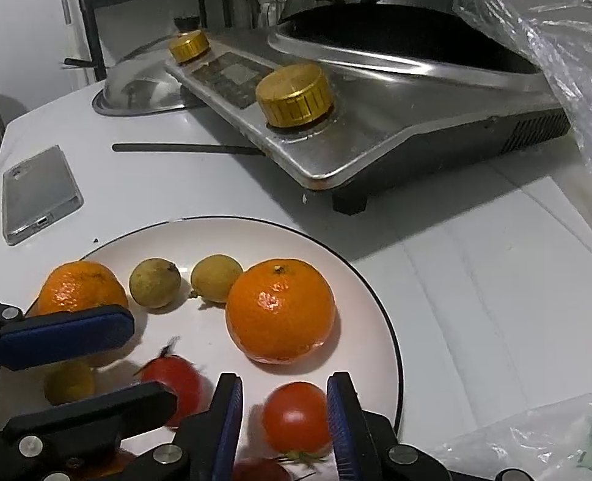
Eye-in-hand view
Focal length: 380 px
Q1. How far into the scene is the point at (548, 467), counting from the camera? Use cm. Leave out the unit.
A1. 10.2

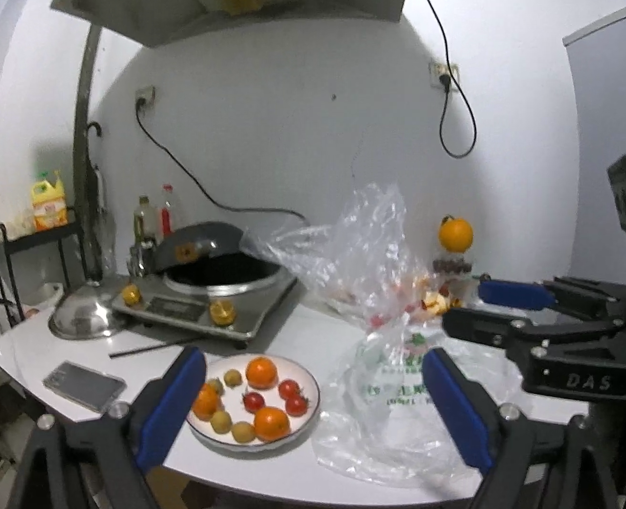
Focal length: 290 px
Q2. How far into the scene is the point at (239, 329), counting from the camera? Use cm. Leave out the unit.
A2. 42.2

